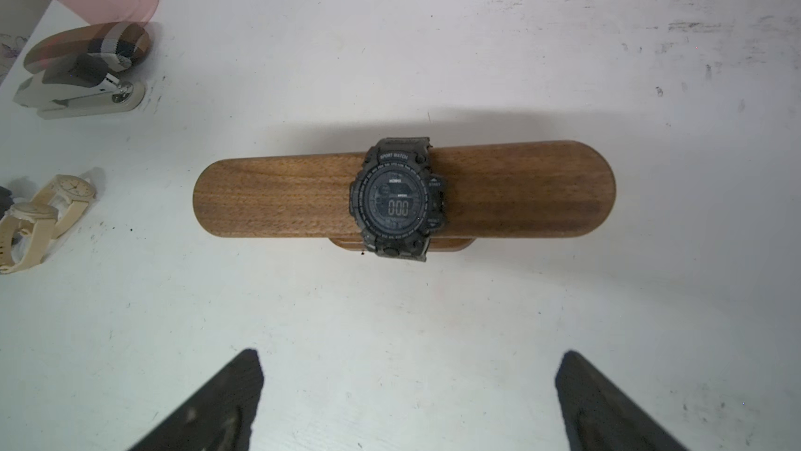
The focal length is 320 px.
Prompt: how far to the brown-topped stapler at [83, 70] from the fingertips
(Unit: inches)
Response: 17.4 inches

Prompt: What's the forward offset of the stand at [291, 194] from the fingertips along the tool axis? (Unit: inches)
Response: 4.4 inches

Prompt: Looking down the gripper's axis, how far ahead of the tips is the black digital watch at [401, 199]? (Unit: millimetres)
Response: 85 millimetres

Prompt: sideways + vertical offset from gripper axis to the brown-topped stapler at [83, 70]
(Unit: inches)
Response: 13.3 inches to the left and 1.8 inches up

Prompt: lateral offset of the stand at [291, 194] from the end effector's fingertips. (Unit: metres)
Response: 0.072 metres to the left

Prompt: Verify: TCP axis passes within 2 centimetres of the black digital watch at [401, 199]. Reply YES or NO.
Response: YES

